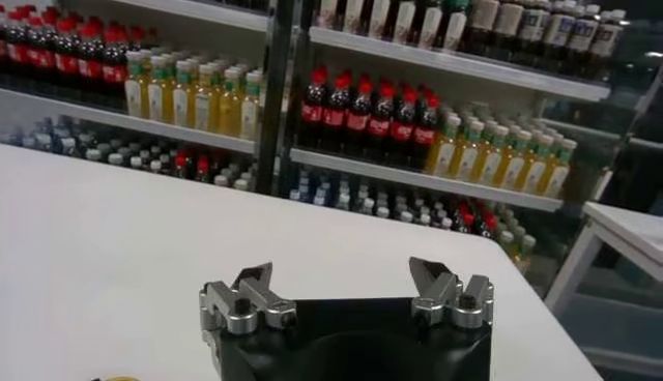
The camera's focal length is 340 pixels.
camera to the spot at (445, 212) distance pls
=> 47.9 inches, roughly.
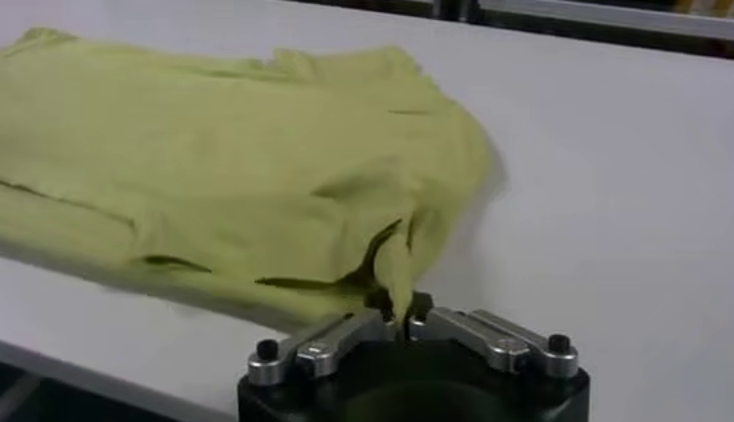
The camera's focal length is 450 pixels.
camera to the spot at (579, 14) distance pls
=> 38.0 inches, roughly.
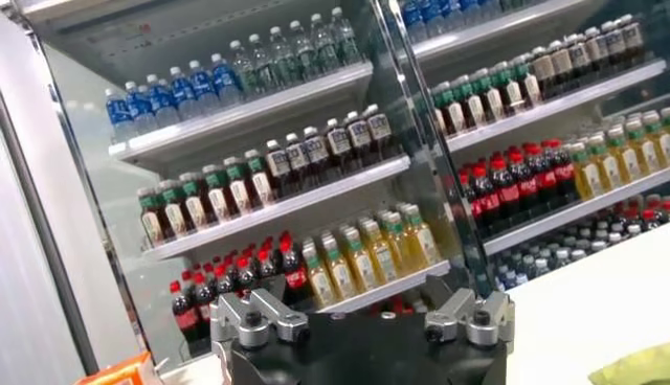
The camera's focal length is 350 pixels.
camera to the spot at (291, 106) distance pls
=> 45.8 inches, roughly.
